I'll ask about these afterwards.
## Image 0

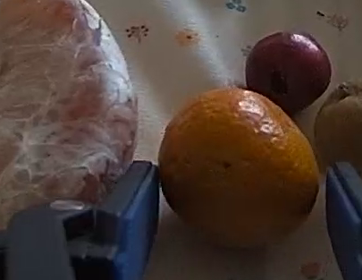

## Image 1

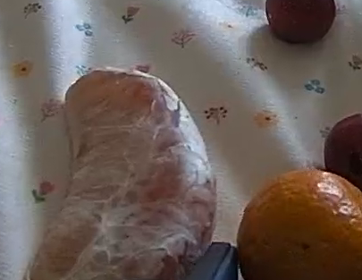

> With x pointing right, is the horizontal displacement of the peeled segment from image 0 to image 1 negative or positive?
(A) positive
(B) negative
(A) positive
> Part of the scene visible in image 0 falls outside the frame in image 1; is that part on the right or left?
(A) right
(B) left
(A) right
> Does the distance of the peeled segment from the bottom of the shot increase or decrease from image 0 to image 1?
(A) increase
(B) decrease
(B) decrease
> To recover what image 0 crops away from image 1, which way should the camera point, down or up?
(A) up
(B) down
(A) up
